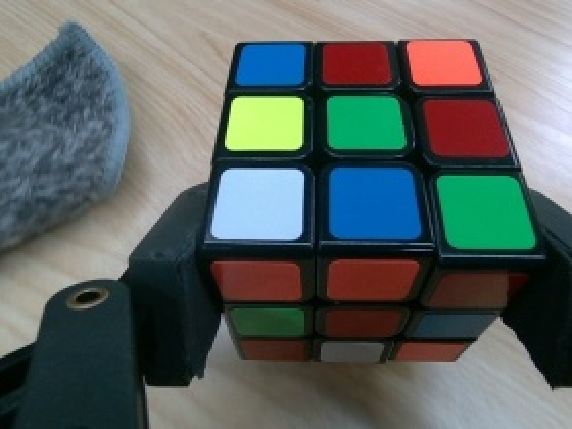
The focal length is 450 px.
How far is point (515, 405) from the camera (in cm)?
12.5
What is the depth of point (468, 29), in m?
0.223
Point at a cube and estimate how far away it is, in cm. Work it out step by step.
Location: (368, 174)
Opposite edges: (208, 203), (527, 199)
Apparent span = √((527 - 208)² + (203 - 199)²) = 319 px
True span ≈ 5.3 cm
Depth = focal length × true span / apparent span = 450 × 5.3 / 319 = 7.5 cm
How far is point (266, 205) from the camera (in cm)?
7.3
